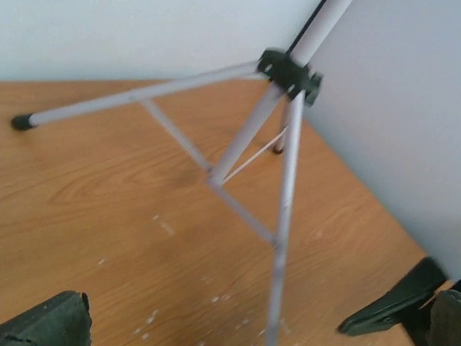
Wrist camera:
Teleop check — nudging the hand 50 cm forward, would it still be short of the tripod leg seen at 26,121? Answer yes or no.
no
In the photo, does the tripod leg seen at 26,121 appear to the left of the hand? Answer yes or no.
yes
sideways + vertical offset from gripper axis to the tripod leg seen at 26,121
26.9 cm left / 4.1 cm down
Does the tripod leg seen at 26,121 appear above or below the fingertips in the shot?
above
